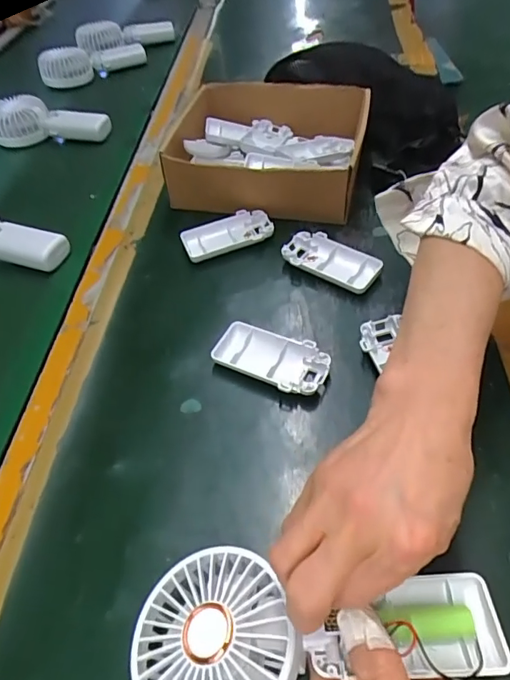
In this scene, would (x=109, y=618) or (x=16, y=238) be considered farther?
(x=16, y=238)

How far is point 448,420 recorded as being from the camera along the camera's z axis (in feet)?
0.75

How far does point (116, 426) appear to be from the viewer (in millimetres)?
366

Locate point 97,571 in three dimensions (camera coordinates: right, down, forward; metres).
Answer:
(-0.102, 0.150, 0.303)

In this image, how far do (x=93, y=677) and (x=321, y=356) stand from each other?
25.8cm

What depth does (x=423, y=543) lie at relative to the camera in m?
0.19

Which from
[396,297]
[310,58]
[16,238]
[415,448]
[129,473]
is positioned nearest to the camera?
[415,448]

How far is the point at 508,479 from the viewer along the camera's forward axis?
316 millimetres

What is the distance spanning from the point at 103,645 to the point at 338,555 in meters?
0.17

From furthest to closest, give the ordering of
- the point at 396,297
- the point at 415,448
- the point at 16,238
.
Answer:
the point at 16,238 → the point at 396,297 → the point at 415,448

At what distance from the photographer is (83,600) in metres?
0.29

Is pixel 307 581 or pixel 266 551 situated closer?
pixel 307 581

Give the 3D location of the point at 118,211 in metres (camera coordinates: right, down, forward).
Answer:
(-0.164, -0.154, 0.559)

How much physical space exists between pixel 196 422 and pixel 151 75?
807 millimetres

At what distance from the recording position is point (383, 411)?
0.25m

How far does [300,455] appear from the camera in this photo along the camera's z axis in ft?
1.13

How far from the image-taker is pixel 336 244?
46.8 cm

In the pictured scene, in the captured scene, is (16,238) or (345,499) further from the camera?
(16,238)

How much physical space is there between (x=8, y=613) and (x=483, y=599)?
27.7 cm

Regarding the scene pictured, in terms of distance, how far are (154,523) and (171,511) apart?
0.043 feet

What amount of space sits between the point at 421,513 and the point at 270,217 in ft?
1.30

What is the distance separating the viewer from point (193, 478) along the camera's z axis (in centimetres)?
33.9

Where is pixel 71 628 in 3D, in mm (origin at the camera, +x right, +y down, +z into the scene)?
(-111, 174, 282)
